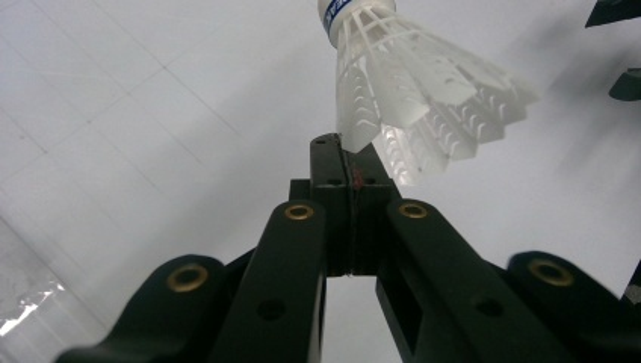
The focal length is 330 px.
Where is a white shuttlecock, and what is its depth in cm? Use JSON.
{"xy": [390, 76], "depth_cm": 10.2}
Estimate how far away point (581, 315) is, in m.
0.053
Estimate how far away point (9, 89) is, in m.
0.206
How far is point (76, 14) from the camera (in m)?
0.228
